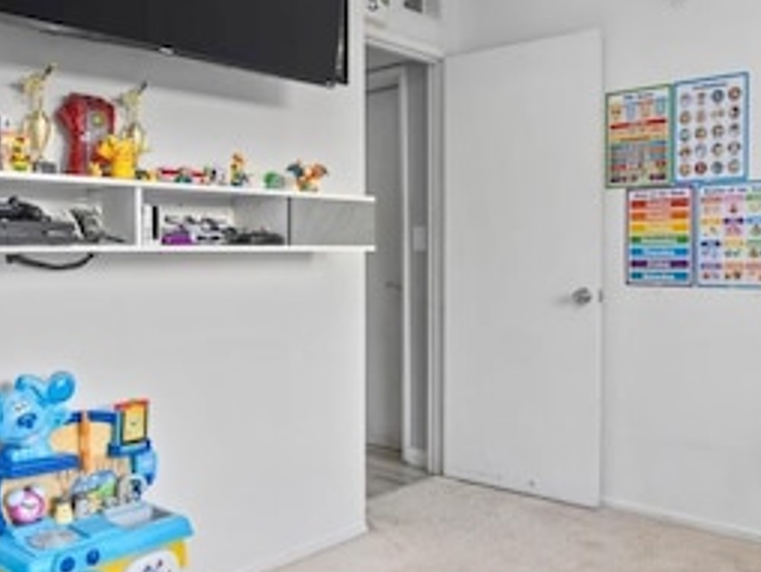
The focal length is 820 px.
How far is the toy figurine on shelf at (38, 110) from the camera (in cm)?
207.9
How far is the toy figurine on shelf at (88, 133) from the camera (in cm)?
217.0
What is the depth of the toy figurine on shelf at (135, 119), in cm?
228.5
